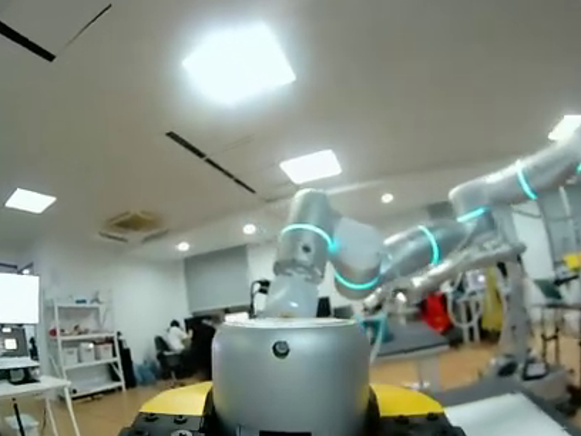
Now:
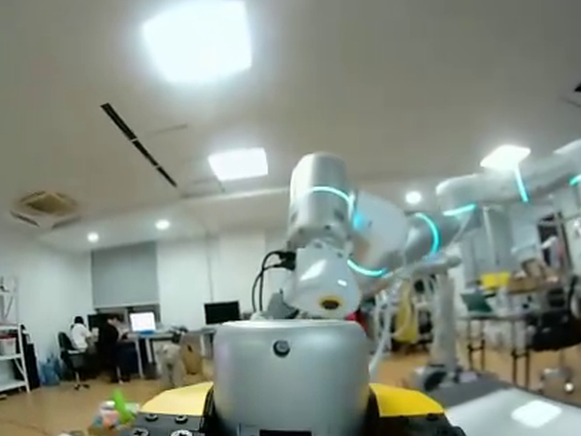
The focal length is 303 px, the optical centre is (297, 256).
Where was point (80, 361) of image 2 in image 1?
[176, 361]
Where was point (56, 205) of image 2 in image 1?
[142, 223]
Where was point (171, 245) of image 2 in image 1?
[260, 247]
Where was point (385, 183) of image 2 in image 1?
[458, 167]
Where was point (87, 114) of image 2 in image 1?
[152, 143]
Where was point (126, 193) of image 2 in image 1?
[208, 204]
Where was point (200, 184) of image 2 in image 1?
[279, 188]
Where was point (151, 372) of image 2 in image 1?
hidden
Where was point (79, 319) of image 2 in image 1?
[174, 323]
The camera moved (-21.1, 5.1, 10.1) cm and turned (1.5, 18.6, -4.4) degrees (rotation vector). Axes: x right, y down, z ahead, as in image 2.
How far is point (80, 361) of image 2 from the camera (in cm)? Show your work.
In image 1: (176, 361)
Lens distortion: too large to triangulate
Estimated depth: about 368.2 cm
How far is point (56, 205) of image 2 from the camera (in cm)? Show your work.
In image 1: (142, 223)
Lens distortion: too large to triangulate
Estimated depth: about 309.5 cm
